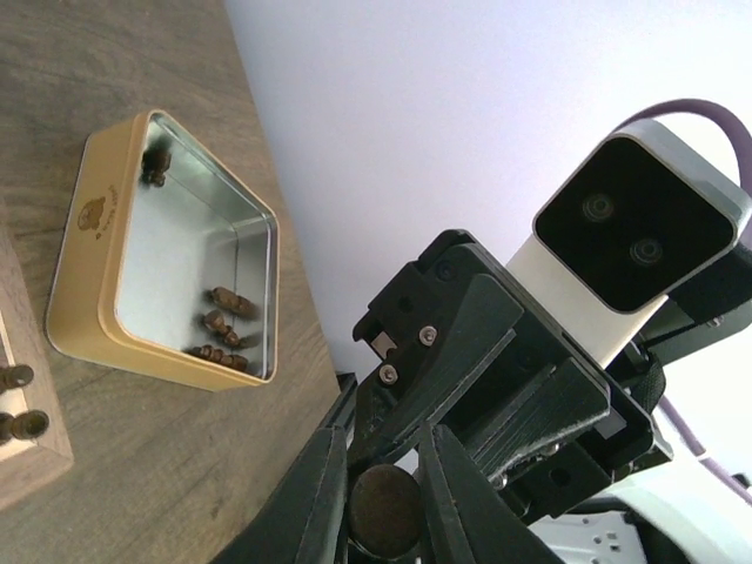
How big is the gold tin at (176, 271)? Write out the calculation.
Physical span ≈ 19.2 cm
Opposite edges: (152, 376), (206, 148)
Span in the image = sqrt((206 - 152)^2 + (376 - 148)^2) = 234 px
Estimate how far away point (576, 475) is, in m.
0.161
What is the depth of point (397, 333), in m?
0.179
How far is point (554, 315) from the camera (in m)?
0.166
